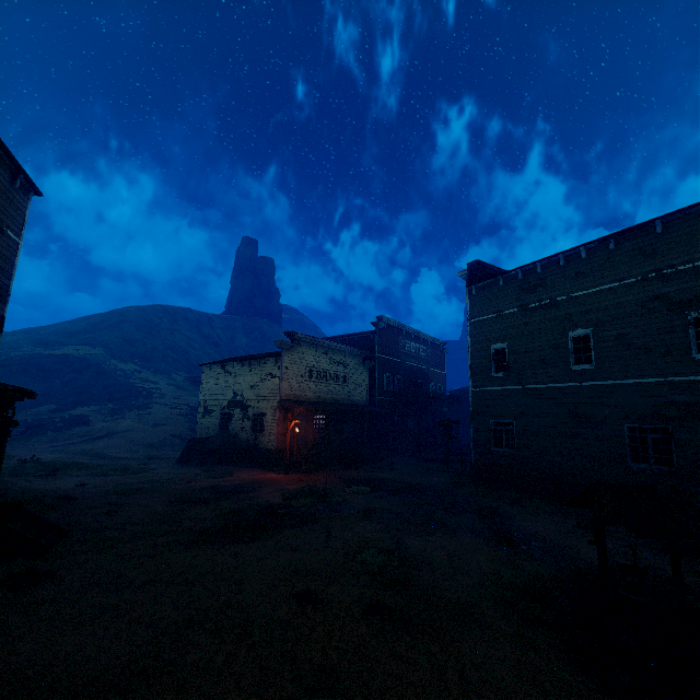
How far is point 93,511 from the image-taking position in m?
11.4

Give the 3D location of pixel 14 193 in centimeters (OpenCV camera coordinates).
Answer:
(-1141, -534, 1191)

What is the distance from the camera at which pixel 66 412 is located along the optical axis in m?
37.5

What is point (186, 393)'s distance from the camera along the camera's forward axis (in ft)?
153

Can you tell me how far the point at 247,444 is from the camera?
79.8 feet

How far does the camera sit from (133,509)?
11781 millimetres

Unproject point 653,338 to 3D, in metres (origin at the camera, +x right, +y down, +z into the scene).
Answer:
(11.40, -0.43, 13.15)

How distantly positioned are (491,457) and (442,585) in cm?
1256

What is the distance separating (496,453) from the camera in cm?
1811

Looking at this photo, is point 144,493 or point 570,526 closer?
point 570,526

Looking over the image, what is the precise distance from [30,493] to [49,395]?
1527 inches

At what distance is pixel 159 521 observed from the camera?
417 inches

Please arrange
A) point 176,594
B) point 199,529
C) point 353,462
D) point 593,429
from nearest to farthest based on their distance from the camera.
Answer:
point 176,594, point 199,529, point 593,429, point 353,462

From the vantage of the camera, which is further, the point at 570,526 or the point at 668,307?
the point at 668,307

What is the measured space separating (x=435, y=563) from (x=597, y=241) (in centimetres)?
1471

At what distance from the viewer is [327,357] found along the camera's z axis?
89.2 ft

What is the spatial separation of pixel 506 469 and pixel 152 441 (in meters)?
28.6

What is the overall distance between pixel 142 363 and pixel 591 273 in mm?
58449

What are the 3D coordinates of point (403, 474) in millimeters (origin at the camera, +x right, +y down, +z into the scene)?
(3173, 7426, 20938)

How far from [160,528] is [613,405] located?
16677mm

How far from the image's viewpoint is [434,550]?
8.99m

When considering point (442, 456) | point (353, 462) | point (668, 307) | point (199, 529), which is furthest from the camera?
point (442, 456)

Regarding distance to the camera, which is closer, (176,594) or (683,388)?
(176,594)
